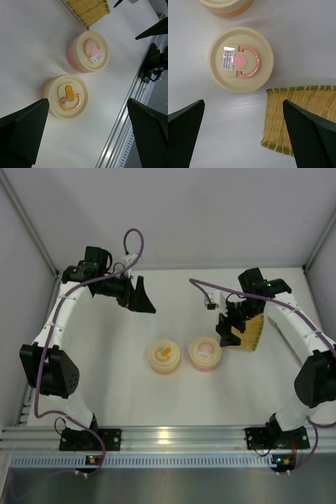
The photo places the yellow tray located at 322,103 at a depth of 297 mm.
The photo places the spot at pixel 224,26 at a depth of 288 mm.
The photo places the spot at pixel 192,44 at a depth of 297 mm.
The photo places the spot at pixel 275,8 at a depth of 279 mm.
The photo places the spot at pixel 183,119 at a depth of 101 mm.
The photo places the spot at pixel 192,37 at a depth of 295 mm.
